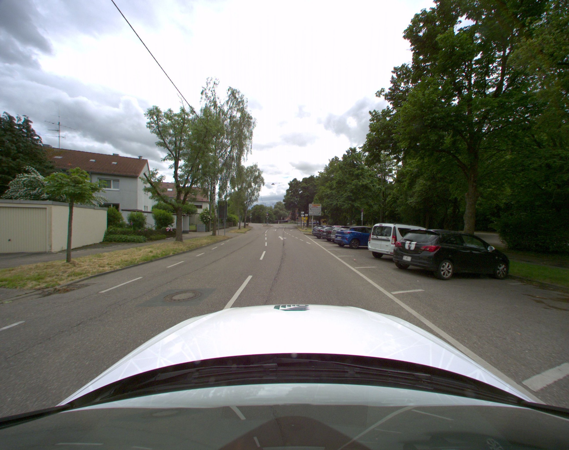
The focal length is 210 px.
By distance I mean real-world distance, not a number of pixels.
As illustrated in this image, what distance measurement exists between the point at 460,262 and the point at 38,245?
57.7 feet

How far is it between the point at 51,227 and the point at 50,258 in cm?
218

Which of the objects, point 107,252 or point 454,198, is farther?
point 454,198

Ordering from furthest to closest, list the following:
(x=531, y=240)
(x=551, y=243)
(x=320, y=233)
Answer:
(x=320, y=233) → (x=531, y=240) → (x=551, y=243)

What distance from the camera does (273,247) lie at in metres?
14.1

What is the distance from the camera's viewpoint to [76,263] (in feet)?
24.2

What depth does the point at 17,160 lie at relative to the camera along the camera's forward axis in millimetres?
17699

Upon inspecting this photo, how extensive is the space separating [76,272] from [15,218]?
23.0 ft

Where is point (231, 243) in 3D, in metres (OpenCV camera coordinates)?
(-4.81, 1.66, 17.95)

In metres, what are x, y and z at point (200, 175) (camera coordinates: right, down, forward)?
(-6.11, -3.33, 14.76)

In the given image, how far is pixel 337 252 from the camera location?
1134 centimetres

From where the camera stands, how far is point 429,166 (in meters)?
13.8

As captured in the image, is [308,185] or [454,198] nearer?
[454,198]

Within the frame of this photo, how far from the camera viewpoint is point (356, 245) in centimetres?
1391

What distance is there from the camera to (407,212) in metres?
23.9

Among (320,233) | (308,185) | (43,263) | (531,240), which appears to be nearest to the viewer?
(43,263)

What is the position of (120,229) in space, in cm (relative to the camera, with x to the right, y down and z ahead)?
(-1288, 47, 1636)

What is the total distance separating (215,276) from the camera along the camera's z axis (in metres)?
6.56

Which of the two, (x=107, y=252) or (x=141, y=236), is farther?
(x=141, y=236)

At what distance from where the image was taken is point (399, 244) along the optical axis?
24.1 ft

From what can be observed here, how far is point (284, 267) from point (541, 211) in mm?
16208

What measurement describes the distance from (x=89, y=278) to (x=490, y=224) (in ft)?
68.3

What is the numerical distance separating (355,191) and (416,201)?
332 inches
